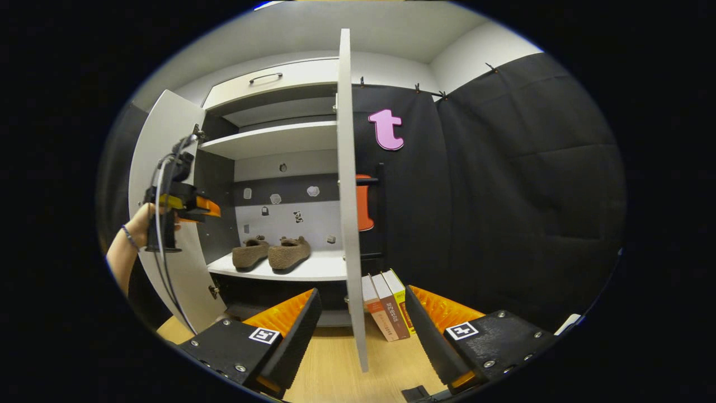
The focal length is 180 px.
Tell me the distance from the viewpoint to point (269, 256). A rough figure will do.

463 mm

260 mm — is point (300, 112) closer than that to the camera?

nope

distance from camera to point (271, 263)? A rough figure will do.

457 mm

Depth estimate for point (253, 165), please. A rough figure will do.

710 mm

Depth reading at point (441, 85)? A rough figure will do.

1016 mm

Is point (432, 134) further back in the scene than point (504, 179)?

yep

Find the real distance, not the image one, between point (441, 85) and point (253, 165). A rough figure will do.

1495 mm

